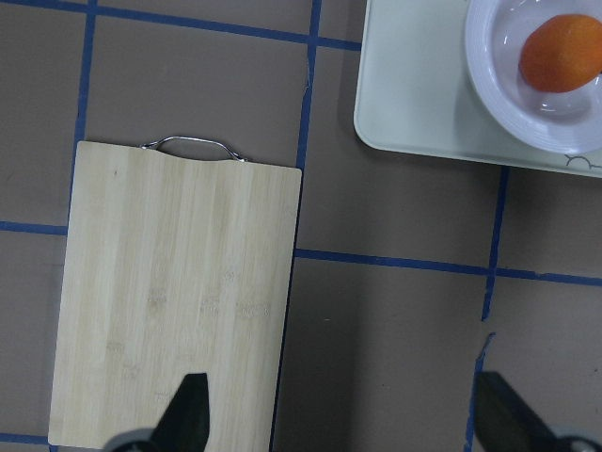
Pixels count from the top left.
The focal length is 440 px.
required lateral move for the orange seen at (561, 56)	right
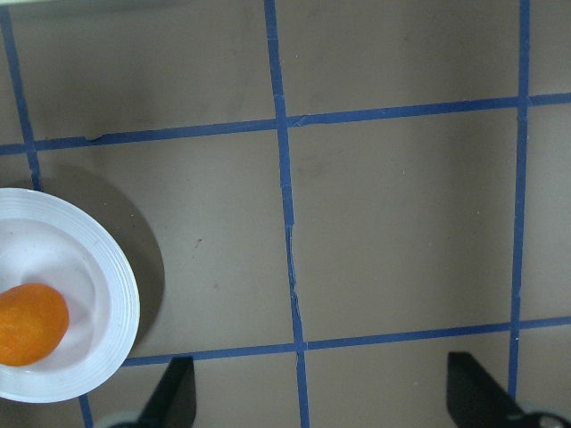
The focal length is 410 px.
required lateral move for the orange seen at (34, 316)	left
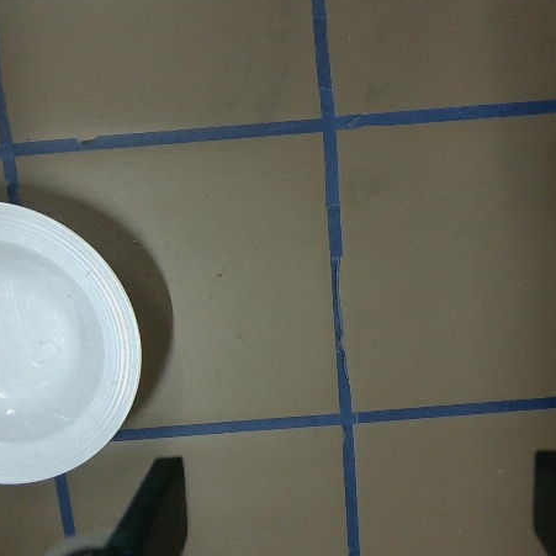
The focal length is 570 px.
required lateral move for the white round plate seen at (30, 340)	left
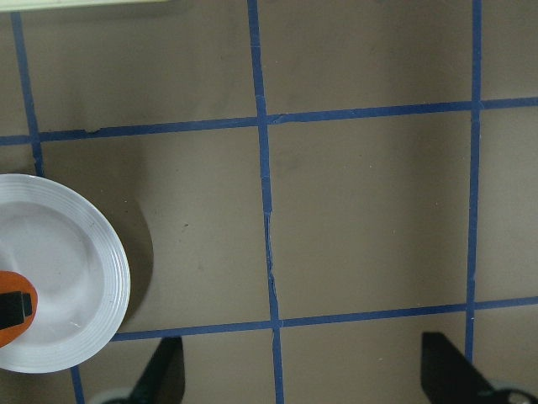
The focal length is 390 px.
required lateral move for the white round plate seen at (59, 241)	left
